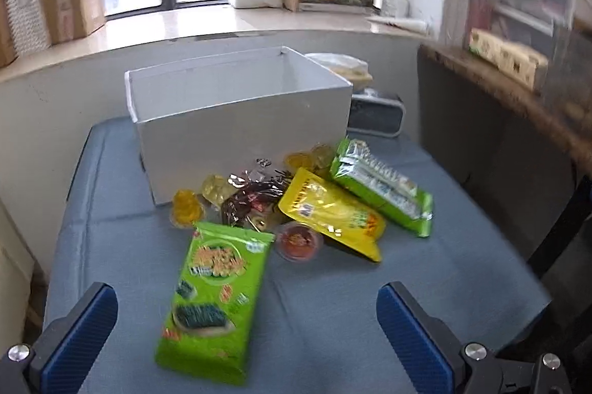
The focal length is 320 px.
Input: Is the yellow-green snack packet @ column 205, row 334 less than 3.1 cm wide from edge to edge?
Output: no
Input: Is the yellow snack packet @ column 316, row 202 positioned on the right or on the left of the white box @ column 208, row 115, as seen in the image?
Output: right
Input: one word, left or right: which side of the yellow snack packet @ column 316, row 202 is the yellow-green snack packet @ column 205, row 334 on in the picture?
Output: left
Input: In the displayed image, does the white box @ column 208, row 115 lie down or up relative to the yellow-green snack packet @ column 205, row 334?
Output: up
